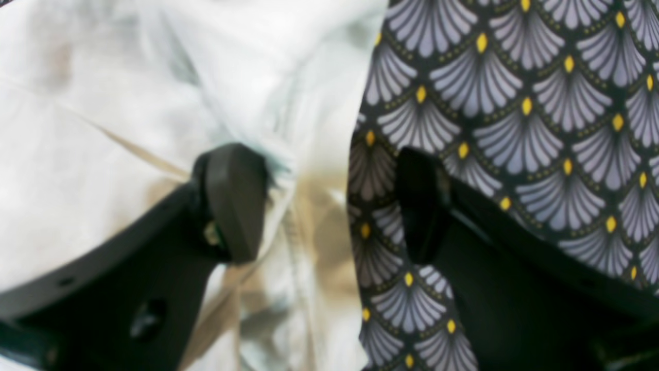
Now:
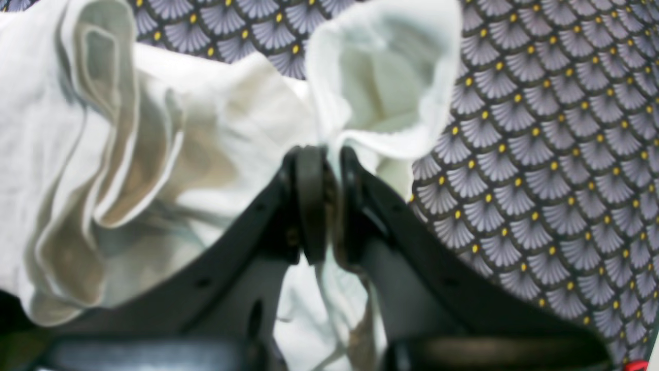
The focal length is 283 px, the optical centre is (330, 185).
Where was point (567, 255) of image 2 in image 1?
[493, 153]
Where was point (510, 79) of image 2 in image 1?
out of view
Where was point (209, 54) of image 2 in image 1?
out of view
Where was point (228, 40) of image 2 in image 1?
out of view
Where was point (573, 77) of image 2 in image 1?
out of view
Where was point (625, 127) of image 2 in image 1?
out of view
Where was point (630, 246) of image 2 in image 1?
[631, 103]
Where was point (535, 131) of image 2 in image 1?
out of view
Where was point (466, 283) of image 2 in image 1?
on the gripper
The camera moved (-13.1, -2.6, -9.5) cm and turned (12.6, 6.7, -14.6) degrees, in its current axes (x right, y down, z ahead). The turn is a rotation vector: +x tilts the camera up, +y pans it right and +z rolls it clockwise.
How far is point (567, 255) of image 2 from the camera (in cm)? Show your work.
In image 1: (493, 153)
Lens distortion: small
With the camera's turn undone = (493, 153) rotated by (-12.6, -6.7, 14.6) degrees = (449, 251)
Parallax in x = 449 - 567 = -118 px
Pixels from centre = 449 - 330 = 119 px
Depth = (focal length * move right - pixels from centre * move ahead) / parallax = (283 * (-13.1) - 119 * (-9.5)) / (-118) = (-3707.3 - (-1130.5)) / (-118) = -2576.8 / (-118) = 21.8 cm
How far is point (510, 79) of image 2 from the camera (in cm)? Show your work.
In image 1: out of view, so can't triangulate
Estimated depth ~ 21.7 cm
